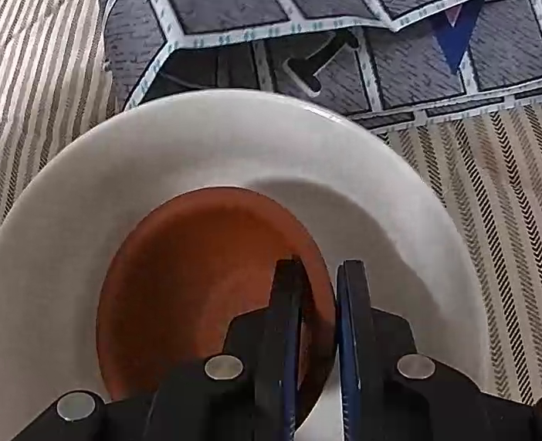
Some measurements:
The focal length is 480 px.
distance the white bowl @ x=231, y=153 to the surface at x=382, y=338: 6 centimetres.
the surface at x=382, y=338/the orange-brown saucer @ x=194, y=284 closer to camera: The surface at x=382, y=338.
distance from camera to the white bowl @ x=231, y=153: 12 centimetres.
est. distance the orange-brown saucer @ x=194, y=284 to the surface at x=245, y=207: 3 centimetres.
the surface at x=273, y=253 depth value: 12 centimetres.
